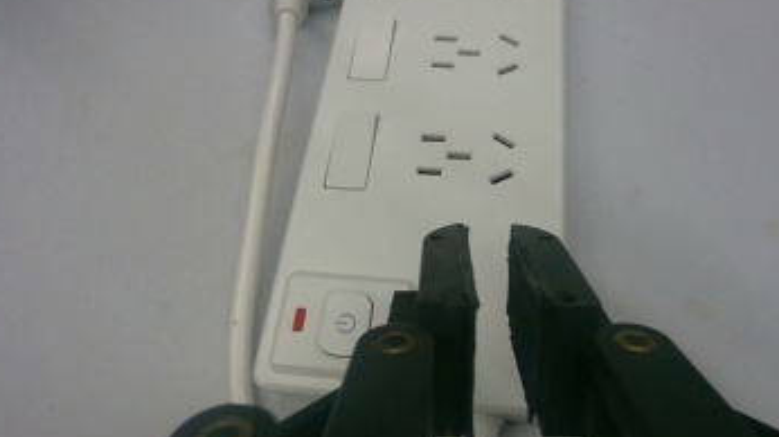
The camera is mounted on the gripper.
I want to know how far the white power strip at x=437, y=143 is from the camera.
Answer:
0.163 metres
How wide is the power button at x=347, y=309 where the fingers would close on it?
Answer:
0.014 metres
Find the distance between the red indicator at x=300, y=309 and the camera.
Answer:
0.141 metres
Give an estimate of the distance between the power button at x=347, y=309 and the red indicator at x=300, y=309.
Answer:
0.014 metres
